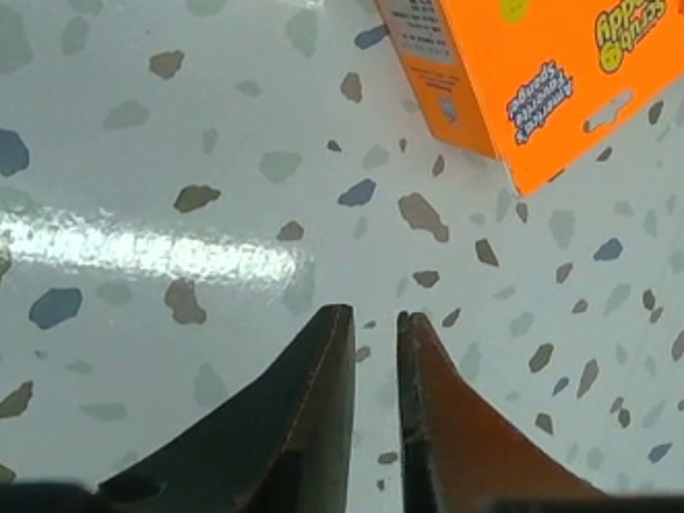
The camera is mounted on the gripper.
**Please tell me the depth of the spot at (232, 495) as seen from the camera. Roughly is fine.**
0.07 metres

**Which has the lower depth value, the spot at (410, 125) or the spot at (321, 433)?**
the spot at (321, 433)

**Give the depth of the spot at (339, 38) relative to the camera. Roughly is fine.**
0.27 metres

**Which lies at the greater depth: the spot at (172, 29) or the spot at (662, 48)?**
the spot at (662, 48)

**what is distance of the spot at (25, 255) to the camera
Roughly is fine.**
0.25 metres

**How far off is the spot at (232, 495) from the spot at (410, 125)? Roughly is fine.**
0.24 metres

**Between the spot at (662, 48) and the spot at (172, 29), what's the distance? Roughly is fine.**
0.18 metres

